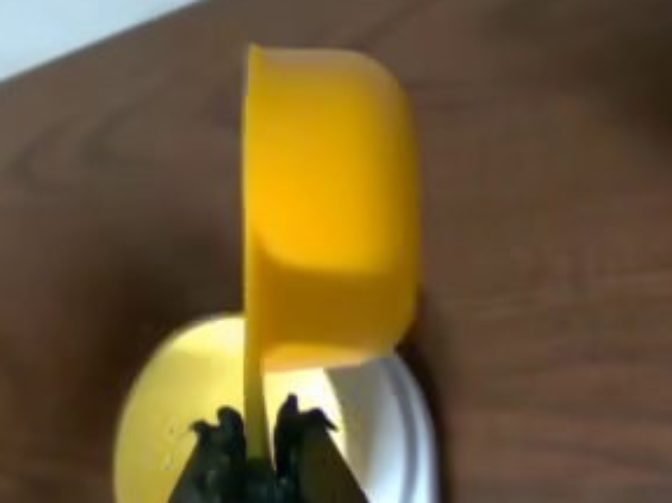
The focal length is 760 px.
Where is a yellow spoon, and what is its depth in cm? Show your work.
Pixel: (328, 127)
Edge pixels: (244, 251), (417, 251)
Span in the image = 417 - 244 = 173 px
Real span ≈ 2.5 cm
Depth = focal length × real span / span in the image = 760 × 2.5 / 173 = 11.0 cm
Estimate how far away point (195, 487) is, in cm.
8.2
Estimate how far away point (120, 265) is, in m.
0.52
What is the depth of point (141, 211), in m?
0.53
